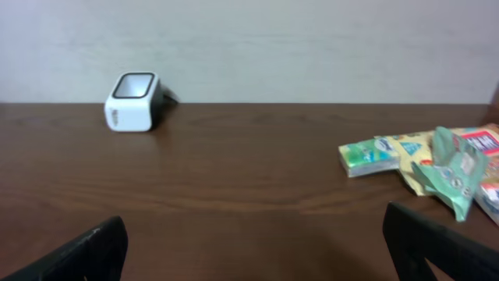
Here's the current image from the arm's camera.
Q1. Suppose you drive the end effector forward by 4 inches. Would you still come up short of the green packet near column 449, row 179?
A1. yes

Q2. Which way is the green packet near column 449, row 179 from the fingertips, left or right, and how far? Report lengths in inches. Roughly is fine. Digits only. Use signs: + is right.
A2. 10

